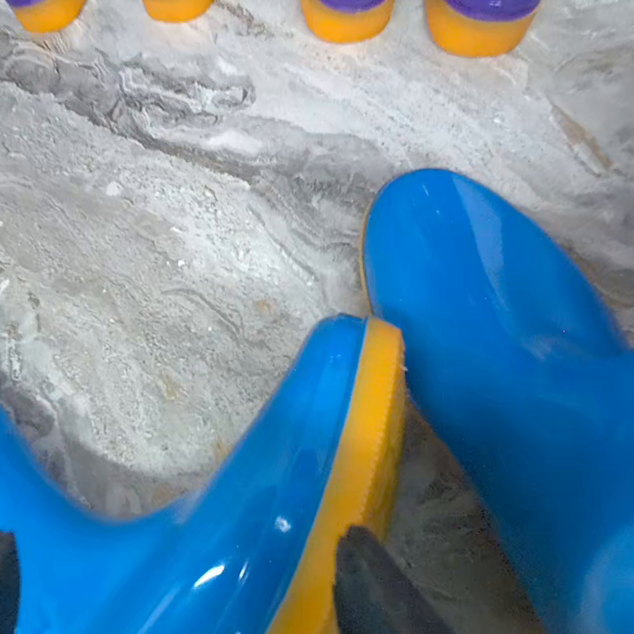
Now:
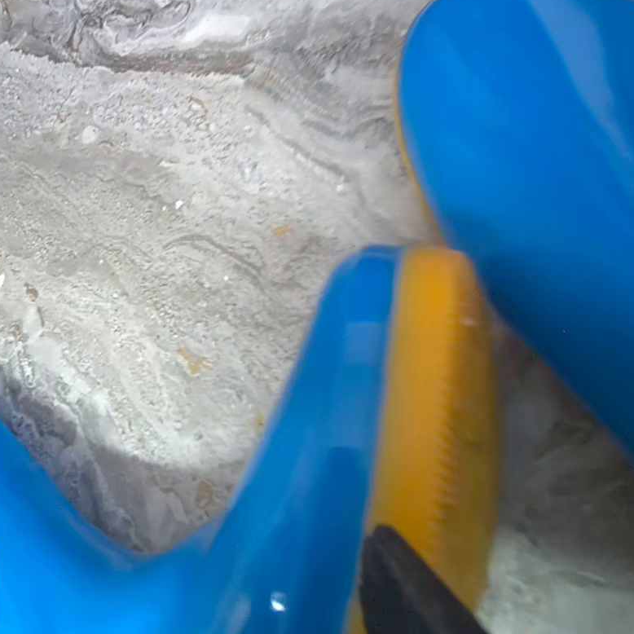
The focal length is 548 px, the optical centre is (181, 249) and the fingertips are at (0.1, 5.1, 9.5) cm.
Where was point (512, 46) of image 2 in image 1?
[452, 216]
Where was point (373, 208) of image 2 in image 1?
[332, 304]
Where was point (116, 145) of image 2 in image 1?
[136, 203]
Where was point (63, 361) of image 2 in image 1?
[52, 364]
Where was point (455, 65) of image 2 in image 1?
[410, 222]
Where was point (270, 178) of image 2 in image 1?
[258, 263]
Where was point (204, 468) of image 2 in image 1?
[164, 474]
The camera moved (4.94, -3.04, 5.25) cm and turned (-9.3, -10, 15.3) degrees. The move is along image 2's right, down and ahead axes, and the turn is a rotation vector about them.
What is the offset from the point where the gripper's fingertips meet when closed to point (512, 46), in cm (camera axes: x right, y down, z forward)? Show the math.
Match in image 1: (452, 216)
Lens distortion: small
Without the rotation = (452, 216) rotated by (9.3, 10, -15.3) degrees = (561, 21)
Shift in x = 561 - 512 = 49 px
Pixels from centre = 561 - 181 = 380 px
Depth = (focal length * move right - pixels from centre * move ahead) / shift = (548 * 4.94 - 380 * 5.25) / 49 = (2707.12 - 1995) / 49 = 712.12 / 49 = 14.5 cm
Right of the camera ~ 8.8 cm
Down from the camera ~ -5.0 cm
From the fingertips = (right, down, depth) - fingertips = (8.8, -5.0, 14.5) - (0.1, 5.1, 9.5) = (8.7, -10.1, 5.0) cm
Between the fingers? no
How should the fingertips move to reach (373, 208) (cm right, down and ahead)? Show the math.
Match in image 1: (332, 304)
Lens distortion: small
Without the rotation = (332, 304) rotated by (9.3, 10, -15.3) degrees = (439, 158)
Shift in x = 439 - 373 = 66 px
Pixels from centre = 439 - 181 = 258 px
Depth = (focal length * move right - pixels from centre * move ahead) / shift = (548 * 4.94 - 258 * 5.25) / 66 = (2707.12 - 1354.5) / 66 = 1352.62 / 66 = 20.5 cm
Right of the camera = (x - centre x) * depth / focal length = (373 - 181) * 20.5 / 548 = 7.2 cm
Down from the camera = (y - centre y) * depth / focal length = (208 - 249) * 20.5 / 548 = -1.5 cm
From the fingertips = (right, down, depth) - fingertips = (7.2, -1.5, 20.5) - (0.1, 5.1, 9.5) = (7.1, -6.6, 11.0) cm
Between the fingers? no
